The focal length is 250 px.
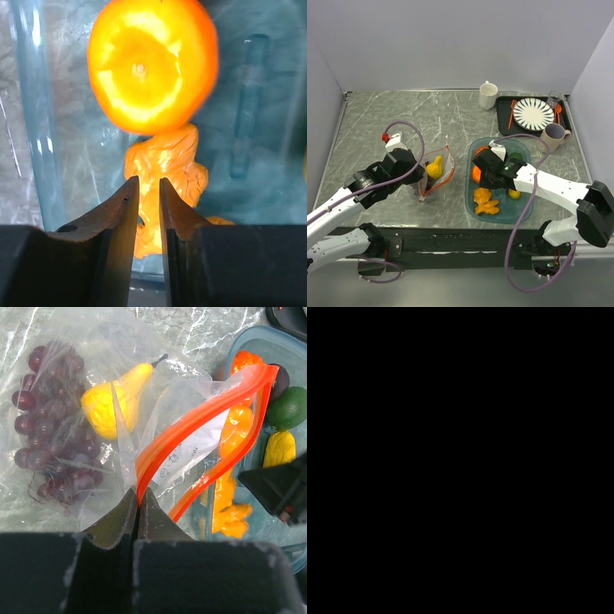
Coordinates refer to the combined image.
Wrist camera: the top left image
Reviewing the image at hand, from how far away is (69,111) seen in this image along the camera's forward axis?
0.218 meters

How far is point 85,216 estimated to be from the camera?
0.088 metres

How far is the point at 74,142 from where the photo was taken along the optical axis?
229 millimetres

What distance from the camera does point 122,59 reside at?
141 mm

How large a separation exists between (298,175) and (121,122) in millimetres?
149

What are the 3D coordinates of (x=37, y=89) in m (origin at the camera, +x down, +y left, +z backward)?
(-0.055, 0.100, -0.217)

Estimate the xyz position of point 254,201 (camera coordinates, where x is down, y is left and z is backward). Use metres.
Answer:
(0.042, -0.087, -0.215)

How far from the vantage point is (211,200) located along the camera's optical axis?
222mm

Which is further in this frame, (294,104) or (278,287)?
(294,104)

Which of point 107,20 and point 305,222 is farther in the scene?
point 305,222

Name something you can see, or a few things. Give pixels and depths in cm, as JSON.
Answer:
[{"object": "orange segment", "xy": [168, 163], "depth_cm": 17.9}, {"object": "orange round", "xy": [149, 64], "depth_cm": 14.0}]

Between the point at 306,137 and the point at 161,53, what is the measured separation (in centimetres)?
13.1

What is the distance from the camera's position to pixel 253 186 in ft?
0.690

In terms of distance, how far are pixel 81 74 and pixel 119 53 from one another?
0.254ft

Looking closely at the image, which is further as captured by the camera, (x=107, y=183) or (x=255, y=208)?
(x=107, y=183)

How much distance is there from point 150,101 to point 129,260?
8.4 cm

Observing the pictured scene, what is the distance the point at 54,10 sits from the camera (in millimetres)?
190

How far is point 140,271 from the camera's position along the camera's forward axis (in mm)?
270
